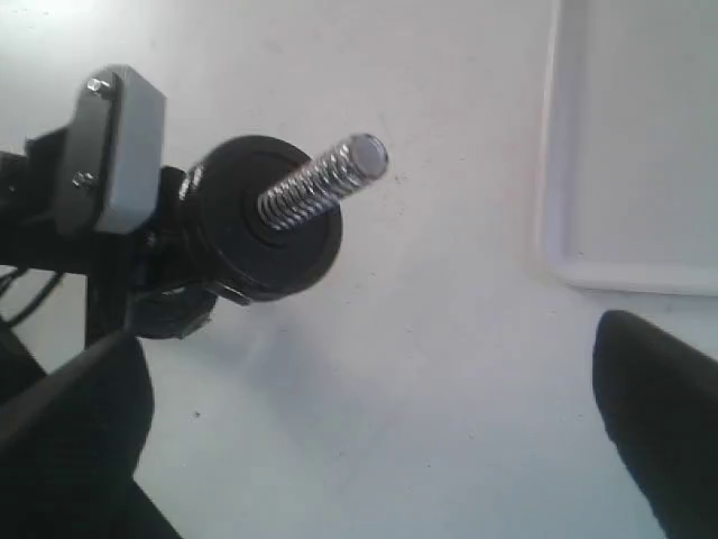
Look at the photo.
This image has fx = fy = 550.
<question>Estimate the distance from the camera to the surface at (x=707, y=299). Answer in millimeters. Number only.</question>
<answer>352</answer>
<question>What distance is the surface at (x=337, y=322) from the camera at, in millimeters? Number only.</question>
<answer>424</answer>
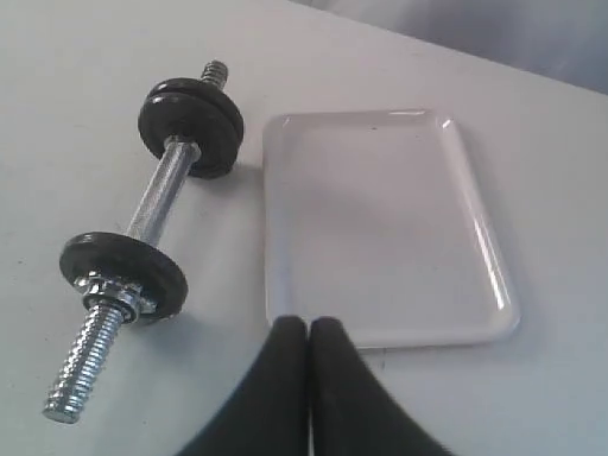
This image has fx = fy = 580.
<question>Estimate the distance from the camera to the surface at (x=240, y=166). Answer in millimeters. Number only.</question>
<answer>542</answer>
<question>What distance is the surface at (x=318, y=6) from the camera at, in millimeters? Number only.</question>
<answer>752</answer>
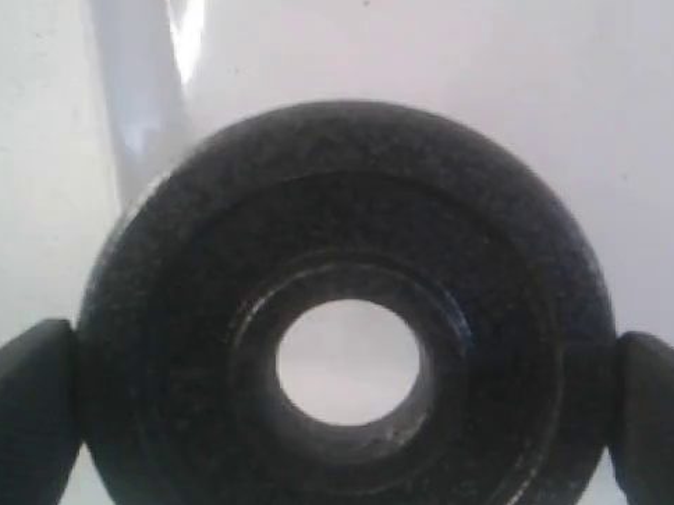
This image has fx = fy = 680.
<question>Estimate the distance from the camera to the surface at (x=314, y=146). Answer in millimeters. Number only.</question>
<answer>103</answer>
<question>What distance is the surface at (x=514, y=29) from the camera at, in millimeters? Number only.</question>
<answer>179</answer>
